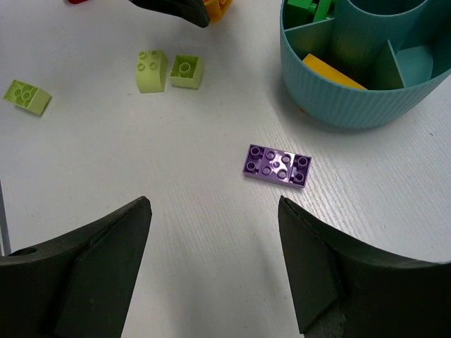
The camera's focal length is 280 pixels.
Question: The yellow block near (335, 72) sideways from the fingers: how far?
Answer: Right by 0.101 meters

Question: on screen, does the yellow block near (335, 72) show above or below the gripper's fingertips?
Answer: Above

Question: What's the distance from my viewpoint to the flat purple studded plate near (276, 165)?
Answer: 0.276 meters

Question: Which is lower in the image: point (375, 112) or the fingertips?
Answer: The fingertips

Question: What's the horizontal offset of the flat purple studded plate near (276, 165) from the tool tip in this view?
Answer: Right by 0.056 meters

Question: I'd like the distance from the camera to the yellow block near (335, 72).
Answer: 0.241 meters

